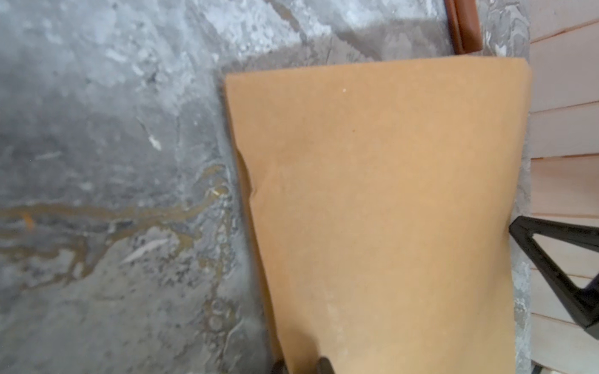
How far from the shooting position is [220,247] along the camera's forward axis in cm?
7.7

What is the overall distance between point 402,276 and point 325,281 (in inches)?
1.65

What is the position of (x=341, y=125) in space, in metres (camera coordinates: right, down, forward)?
(0.015, -0.020, 0.103)

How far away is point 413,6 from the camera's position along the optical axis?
0.135 m

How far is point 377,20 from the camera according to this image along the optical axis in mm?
120

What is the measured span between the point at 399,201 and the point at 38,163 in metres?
0.112

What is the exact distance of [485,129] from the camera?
0.168 metres

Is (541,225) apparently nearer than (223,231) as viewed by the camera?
No

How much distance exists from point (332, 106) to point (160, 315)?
79 mm

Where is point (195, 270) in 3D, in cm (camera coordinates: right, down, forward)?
(-2.7, 2.1, 7.3)

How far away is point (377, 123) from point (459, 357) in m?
0.139

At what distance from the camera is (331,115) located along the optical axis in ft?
0.330

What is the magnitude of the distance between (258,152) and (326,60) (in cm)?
4.1

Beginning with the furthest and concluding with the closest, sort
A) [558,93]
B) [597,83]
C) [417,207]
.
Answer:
[558,93]
[597,83]
[417,207]

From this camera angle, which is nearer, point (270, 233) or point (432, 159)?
point (270, 233)

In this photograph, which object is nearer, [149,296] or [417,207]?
[149,296]

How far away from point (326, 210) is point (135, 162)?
2.25 inches

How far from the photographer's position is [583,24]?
274 millimetres

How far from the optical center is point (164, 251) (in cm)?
7.0

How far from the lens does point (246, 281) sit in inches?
3.22

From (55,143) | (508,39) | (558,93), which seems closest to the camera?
(55,143)

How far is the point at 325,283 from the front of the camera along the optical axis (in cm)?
9.7

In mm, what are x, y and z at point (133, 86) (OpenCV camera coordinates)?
(-37, -21, 67)
